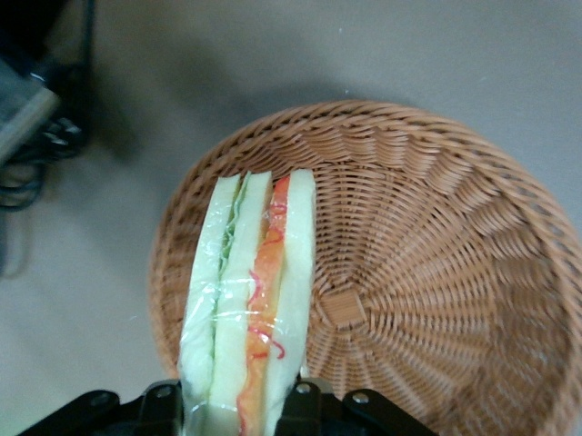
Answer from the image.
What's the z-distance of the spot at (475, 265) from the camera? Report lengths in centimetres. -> 24.3
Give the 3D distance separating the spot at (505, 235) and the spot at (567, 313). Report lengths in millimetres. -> 53
